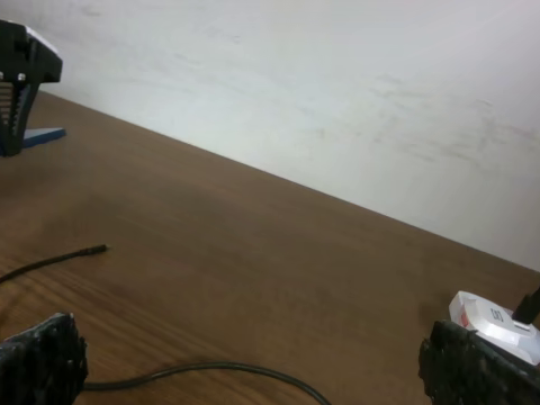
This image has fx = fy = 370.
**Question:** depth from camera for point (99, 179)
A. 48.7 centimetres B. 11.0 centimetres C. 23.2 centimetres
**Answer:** A

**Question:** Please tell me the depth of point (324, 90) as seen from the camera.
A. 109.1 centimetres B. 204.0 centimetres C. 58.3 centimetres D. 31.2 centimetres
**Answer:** C

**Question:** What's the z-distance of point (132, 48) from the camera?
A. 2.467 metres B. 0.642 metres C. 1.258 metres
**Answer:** B

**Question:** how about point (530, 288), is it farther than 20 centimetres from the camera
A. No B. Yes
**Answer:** B

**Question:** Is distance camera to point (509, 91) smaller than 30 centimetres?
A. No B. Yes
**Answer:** A

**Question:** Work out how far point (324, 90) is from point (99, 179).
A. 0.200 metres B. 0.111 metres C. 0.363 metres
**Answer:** C

